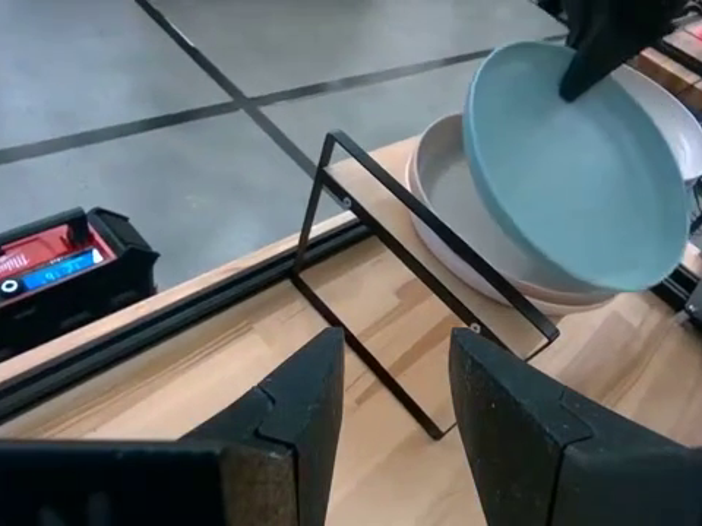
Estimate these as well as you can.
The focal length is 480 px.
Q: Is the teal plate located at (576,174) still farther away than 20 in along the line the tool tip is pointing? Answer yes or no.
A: No
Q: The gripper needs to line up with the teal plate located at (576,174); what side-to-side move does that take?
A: 15.0 cm right, roughly.
